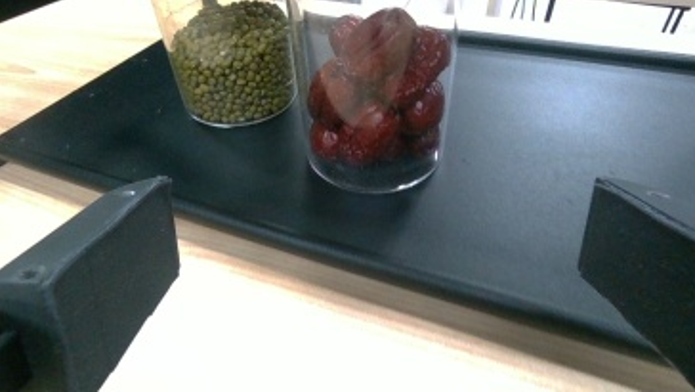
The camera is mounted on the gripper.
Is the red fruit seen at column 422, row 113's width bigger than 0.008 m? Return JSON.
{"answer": true}
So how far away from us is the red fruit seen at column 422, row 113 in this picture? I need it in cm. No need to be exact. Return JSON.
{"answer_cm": 16}
